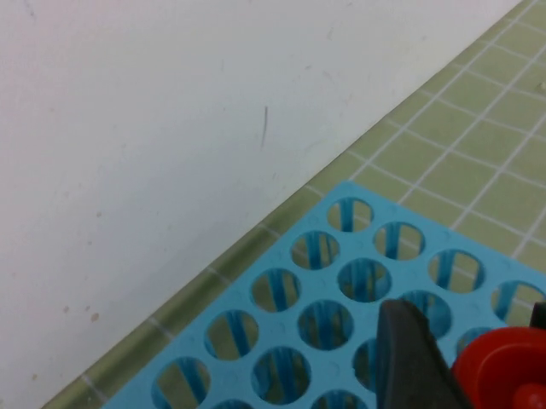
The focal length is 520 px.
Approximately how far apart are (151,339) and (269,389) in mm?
91

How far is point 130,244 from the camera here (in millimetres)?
311

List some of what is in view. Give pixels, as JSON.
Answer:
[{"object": "red cap", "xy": [505, 369]}]

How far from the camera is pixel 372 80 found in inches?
17.27

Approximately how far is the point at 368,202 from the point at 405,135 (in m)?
0.17

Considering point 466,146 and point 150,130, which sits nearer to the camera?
point 150,130

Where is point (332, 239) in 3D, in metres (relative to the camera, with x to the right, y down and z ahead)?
(0.034, 0.018, 0.307)

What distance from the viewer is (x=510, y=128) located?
45.9 cm

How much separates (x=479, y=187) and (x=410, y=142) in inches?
2.99

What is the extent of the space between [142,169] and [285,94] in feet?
0.39

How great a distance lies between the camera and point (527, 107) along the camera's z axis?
47.7cm

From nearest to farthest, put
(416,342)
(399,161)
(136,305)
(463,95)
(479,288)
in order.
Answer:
(416,342) → (479,288) → (136,305) → (399,161) → (463,95)

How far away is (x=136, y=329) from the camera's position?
0.35 m

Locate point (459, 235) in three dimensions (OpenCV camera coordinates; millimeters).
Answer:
(105, 15, 296)

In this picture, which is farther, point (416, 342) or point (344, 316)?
point (344, 316)

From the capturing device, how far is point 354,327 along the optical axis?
0.26 metres

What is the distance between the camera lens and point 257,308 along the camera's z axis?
0.884 ft

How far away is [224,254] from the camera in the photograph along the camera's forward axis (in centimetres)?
38.2
